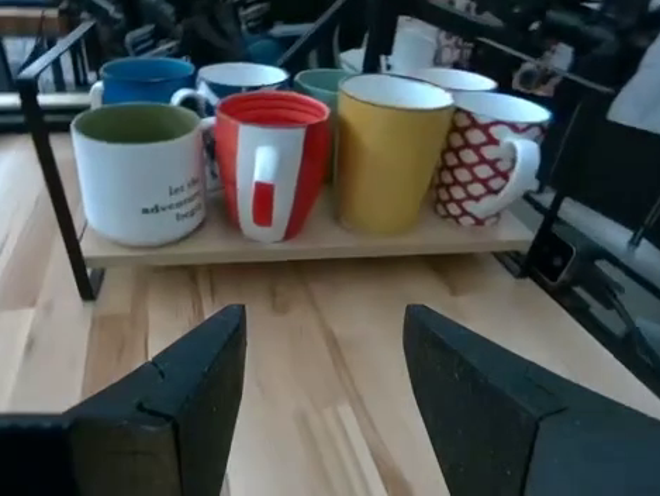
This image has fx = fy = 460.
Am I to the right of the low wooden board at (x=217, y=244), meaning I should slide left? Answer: yes
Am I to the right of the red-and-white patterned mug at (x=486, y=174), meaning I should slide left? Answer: no
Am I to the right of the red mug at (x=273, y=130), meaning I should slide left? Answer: yes
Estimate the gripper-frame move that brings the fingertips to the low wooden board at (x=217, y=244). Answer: left 7.1 centimeters, down 7.3 centimeters, forward 26.2 centimeters
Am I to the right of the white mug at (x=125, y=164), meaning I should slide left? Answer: yes
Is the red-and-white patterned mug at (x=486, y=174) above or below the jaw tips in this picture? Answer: above
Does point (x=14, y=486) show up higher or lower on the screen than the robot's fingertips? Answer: lower
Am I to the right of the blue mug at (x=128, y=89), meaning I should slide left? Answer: yes
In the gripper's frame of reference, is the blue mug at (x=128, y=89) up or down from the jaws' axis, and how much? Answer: up 4.9 centimeters
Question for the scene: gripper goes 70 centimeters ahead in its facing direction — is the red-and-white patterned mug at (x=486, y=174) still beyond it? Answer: no
